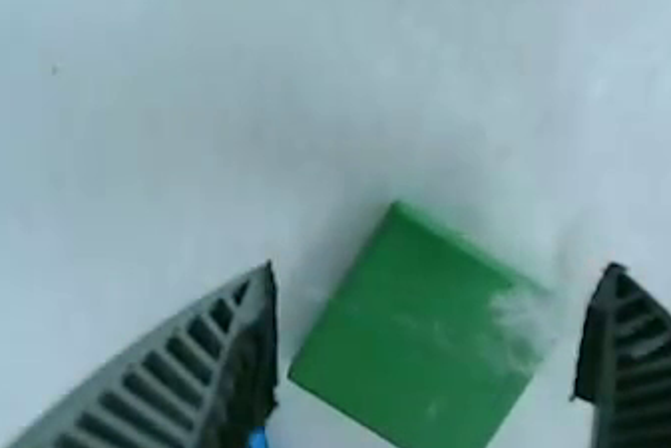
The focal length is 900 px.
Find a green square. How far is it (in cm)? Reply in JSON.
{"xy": [411, 353], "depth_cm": 15.1}
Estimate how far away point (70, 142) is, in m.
0.159
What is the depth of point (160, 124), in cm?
15.8
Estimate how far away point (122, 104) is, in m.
0.158
